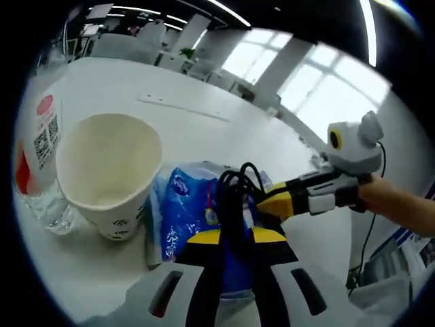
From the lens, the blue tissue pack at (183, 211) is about 123mm away.
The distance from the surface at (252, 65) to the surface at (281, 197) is 3636mm.
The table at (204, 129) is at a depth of 308mm.
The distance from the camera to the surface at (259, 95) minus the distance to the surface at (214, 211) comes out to 1168mm.
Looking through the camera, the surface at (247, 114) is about 698mm away.
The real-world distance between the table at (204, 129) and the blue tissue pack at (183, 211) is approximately 223mm.
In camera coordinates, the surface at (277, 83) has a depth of 2423mm.
